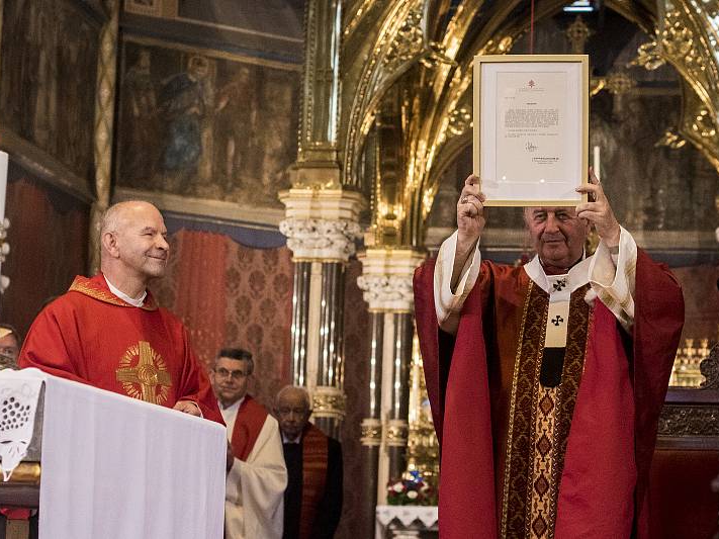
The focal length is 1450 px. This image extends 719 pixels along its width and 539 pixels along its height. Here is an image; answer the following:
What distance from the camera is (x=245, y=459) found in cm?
867

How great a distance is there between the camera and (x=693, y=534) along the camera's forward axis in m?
8.45

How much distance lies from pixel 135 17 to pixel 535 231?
34.9 ft

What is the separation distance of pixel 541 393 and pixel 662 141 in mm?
12498

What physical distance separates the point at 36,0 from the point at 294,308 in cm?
373

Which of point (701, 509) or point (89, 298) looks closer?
point (89, 298)

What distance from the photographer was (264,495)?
8.48m

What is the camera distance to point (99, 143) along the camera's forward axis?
15.0 m

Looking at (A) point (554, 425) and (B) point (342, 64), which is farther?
(B) point (342, 64)

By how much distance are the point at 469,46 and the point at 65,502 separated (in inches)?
507

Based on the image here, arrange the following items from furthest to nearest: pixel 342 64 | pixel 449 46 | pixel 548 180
pixel 449 46, pixel 342 64, pixel 548 180

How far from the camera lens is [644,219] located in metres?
18.3

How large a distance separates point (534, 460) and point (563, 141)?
47.0 inches

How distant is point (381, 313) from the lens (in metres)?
15.8

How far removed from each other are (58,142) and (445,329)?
29.5 ft

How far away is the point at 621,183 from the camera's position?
729 inches

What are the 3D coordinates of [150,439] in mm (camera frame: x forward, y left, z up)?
(4201, 607, -493)

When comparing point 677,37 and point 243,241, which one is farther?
point 243,241

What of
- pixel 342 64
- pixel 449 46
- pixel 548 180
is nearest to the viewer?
pixel 548 180

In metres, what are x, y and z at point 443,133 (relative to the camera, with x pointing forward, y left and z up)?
(15.99, -0.93, 1.49)

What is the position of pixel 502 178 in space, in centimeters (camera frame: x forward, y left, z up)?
(527, -52, 33)

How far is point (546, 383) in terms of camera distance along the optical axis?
18.1 ft

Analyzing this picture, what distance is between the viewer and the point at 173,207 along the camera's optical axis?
15.9 m
